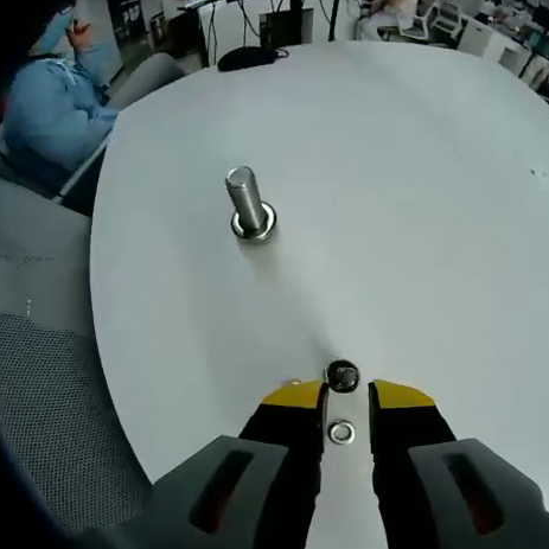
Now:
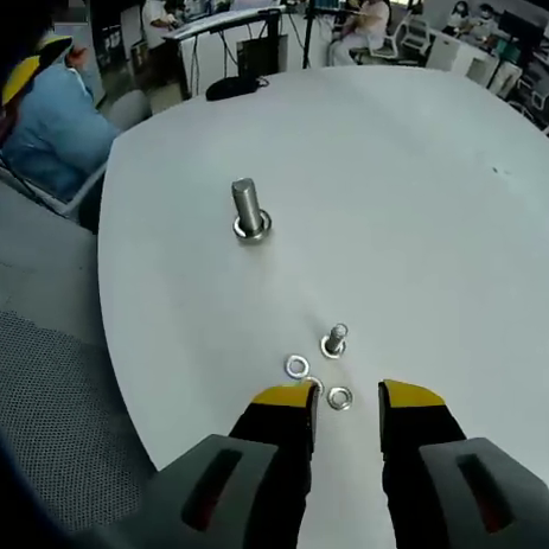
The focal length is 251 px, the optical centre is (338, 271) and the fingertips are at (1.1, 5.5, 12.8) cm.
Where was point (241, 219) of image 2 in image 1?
[240, 216]
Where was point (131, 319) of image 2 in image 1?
[122, 320]
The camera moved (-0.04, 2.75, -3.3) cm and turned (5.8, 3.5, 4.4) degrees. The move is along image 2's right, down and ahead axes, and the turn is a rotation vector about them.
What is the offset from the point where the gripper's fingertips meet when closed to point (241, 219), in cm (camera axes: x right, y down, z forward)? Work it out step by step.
Same point in image 1: (240, 216)
Lens distortion: small
Without the rotation = (240, 216) rotated by (-5.8, -3.5, -4.4) degrees = (221, 249)
Disparity in y = 249 - 219 = 30 px
Pixels from centre = 249 - 271 = -22 px
Depth = (focal length × move down - pixels from centre × move ahead) / disparity = (251 × 2.75 - (-22) × (-3.3)) / 30 = (690.25 - 72.6) / 30 = 617.65 / 30 = 20.6 cm
Right of the camera ≈ -8.6 cm
Down from the camera ≈ -4.5 cm
Offset = (right, down, depth) - fingertips = (-8.6, -4.5, 20.6) - (1.1, 5.5, 12.8) = (-9.7, -10.0, 7.8) cm
Is that point where the fingertips would close? no
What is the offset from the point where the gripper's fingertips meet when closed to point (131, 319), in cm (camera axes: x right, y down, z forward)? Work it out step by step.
Same point in image 1: (122, 320)
Lens distortion: too large to triangulate
Depth by eye ≈ 17.8 cm
Right of the camera ≈ -20.3 cm
Down from the camera ≈ 4.7 cm
Offset = (right, down, depth) - fingertips = (-20.3, 4.7, 17.8) - (1.1, 5.5, 12.8) = (-21.4, -0.8, 5.0) cm
Is that point where the fingertips would close? no
